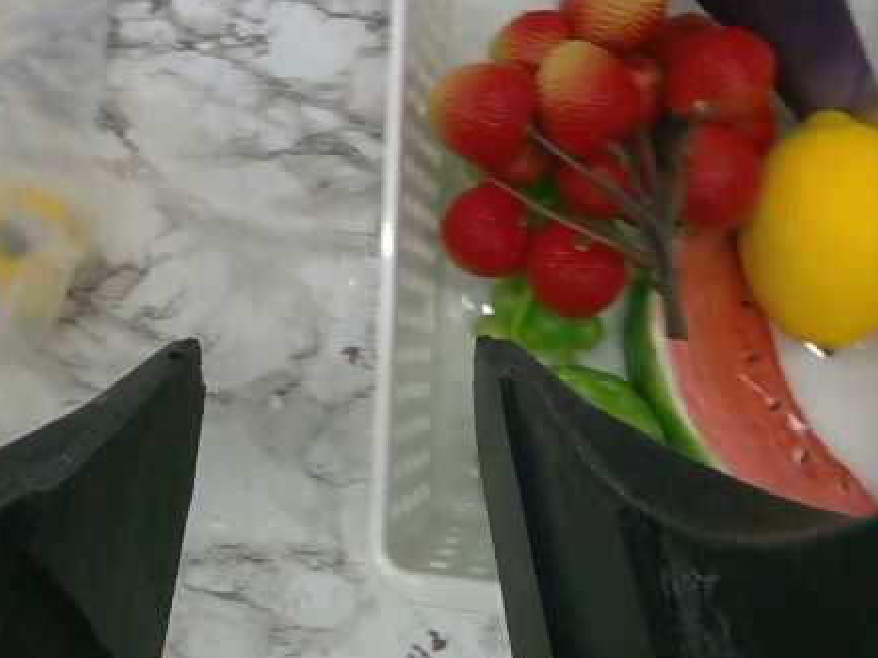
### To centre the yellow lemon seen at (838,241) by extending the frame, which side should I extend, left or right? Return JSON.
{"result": "right"}

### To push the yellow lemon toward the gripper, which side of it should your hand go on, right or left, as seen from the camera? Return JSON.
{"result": "right"}

